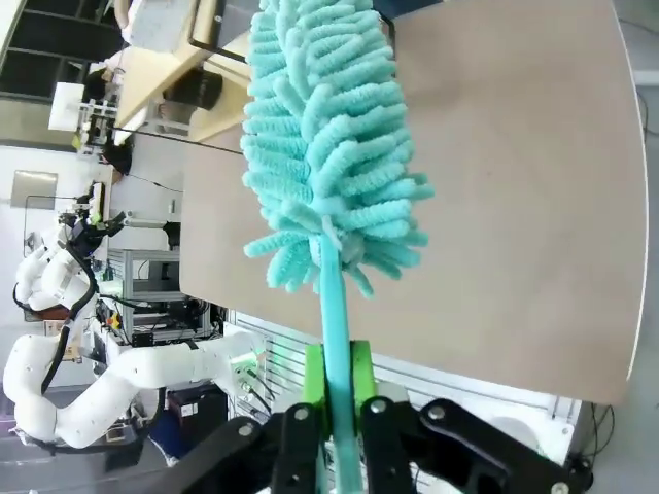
[INFO] depth order the spot at pixel <162, 202> vs the spot at pixel <115, 372> - farther: The spot at pixel <162, 202>
[INFO] spatial distance the spot at pixel <115, 372> to the spot at pixel <263, 285>: 46.6 centimetres
[INFO] closer to camera (the spot at pixel <263, 285> vs the spot at pixel <490, 191>): The spot at pixel <490, 191>
[INFO] Euclidean the spot at pixel <603, 367>–the spot at pixel <162, 202>: 393.2 centimetres
[INFO] sensor-to-spot at pixel <497, 85> distance: 45.6 centimetres
